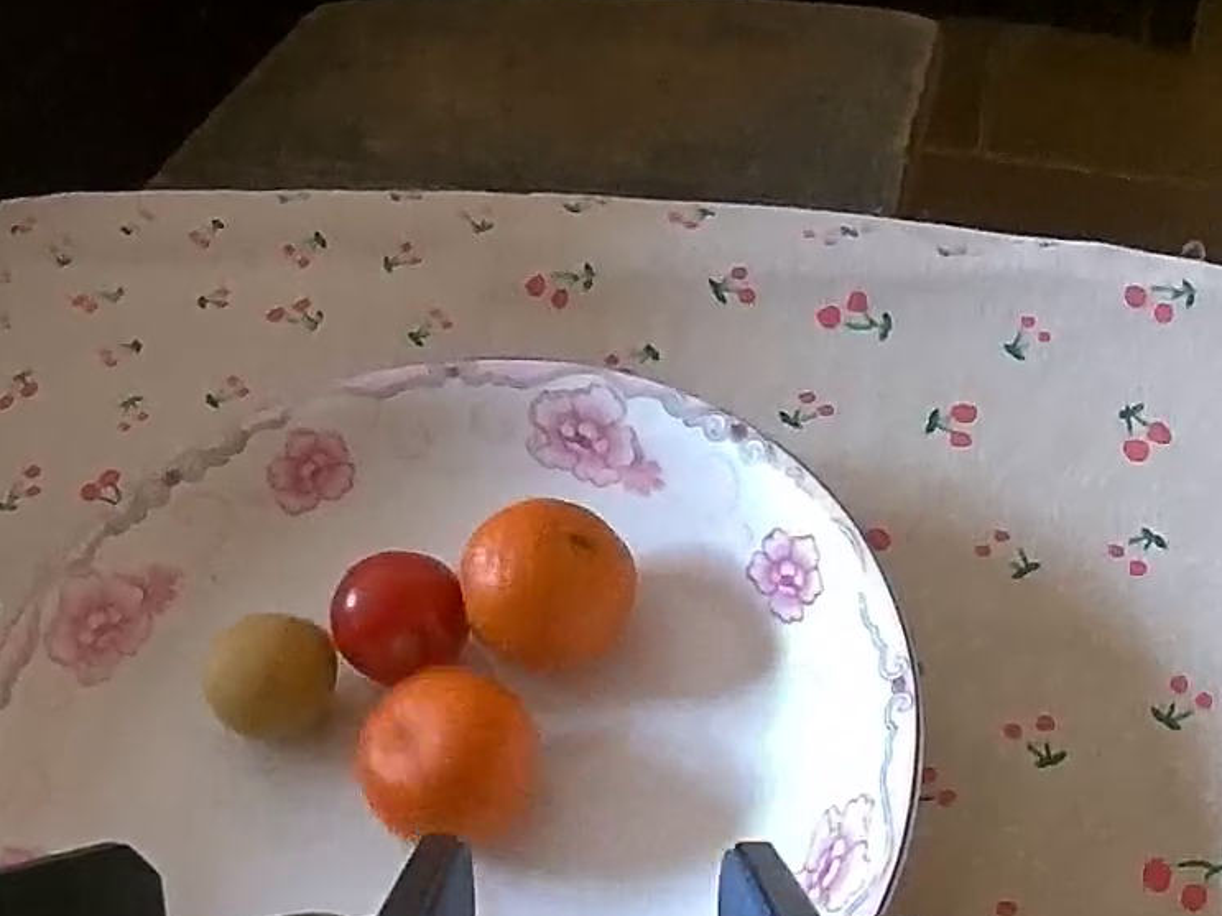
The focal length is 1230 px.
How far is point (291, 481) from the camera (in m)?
0.273
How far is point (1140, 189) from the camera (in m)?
0.752
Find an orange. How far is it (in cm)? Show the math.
Location: (545, 573)
Opposite edges: (462, 555), (630, 611)
Size in the image = sqrt((630 - 462)^2 + (611 - 555)^2) = 177 px
Real size ≈ 3.5 cm
Distance from the camera = focal length * real size / size in the image = 1230 * 3.5 / 177 = 24.3 cm
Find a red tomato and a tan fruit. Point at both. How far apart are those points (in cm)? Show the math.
Red tomato: at (398, 617), depth ≈ 23.7 cm
Tan fruit: at (270, 670), depth ≈ 24.2 cm
Gap across the image ≈ 3.0 cm
Depth gap = 24.2 - 23.7 = 0.5 cm
Total distance = sqrt(gap across the image^2 + depth gap^2) = sqrt(3.0^2 + 0.5^2) = 3.0 cm
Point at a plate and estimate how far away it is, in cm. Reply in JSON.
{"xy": [755, 706], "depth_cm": 23.3}
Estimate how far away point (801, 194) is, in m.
0.364
